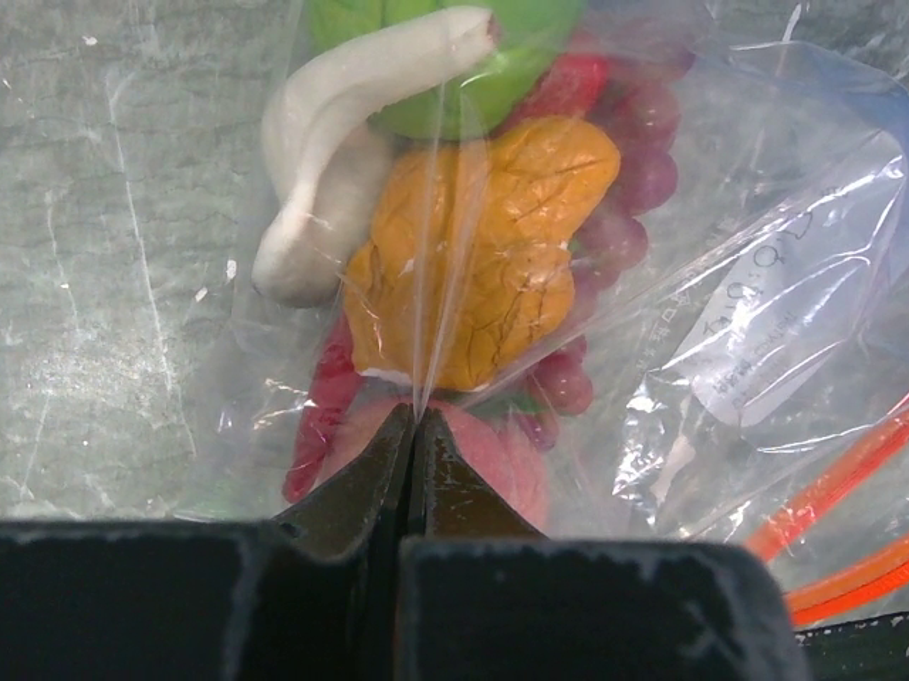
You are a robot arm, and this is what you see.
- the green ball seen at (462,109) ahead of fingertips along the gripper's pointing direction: 64 millimetres
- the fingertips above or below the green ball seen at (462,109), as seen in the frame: below
